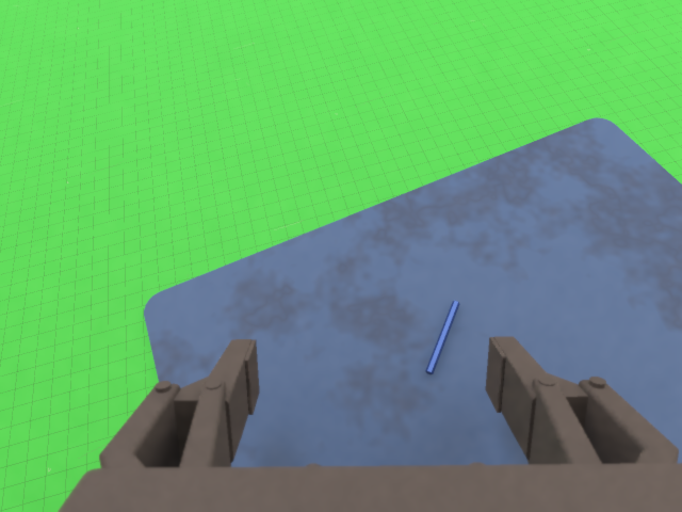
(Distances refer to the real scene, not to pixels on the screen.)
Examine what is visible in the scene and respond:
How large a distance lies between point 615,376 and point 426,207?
113 millimetres

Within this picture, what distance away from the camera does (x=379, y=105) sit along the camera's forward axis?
30.1cm

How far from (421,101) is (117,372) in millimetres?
220

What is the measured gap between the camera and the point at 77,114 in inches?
12.77

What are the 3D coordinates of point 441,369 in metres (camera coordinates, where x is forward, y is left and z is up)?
(0.209, -0.042, -0.047)

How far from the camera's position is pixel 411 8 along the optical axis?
1.155ft

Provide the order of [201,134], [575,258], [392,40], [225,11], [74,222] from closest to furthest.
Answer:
1. [575,258]
2. [74,222]
3. [201,134]
4. [392,40]
5. [225,11]

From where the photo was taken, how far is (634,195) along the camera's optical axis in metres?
0.247

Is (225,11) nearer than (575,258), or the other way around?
(575,258)

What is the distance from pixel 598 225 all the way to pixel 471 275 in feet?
0.222

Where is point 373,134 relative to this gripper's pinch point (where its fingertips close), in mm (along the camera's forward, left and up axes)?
(100, -7, 111)

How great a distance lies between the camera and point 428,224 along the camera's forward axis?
0.249m

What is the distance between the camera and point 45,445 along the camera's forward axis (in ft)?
0.685

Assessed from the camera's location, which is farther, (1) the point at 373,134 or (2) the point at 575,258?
(1) the point at 373,134

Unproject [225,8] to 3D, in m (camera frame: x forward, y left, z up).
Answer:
(0.375, 0.087, 0.186)

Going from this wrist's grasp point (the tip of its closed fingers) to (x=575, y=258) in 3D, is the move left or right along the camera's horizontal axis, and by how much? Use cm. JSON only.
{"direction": "right", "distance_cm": 9.7}

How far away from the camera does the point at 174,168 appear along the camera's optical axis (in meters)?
0.289

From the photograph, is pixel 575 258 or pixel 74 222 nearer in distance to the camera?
pixel 575 258

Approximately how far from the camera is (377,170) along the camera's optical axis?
27.3 cm

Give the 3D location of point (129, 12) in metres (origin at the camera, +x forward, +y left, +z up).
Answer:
(0.385, 0.163, 0.188)

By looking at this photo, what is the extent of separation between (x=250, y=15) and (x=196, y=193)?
168 mm

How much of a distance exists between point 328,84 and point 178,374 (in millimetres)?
198

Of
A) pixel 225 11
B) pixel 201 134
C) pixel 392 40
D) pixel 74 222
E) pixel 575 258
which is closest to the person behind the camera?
pixel 575 258

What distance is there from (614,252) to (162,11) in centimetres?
35.5

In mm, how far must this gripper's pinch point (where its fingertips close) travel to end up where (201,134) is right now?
188

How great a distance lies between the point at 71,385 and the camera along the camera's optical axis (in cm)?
22.2
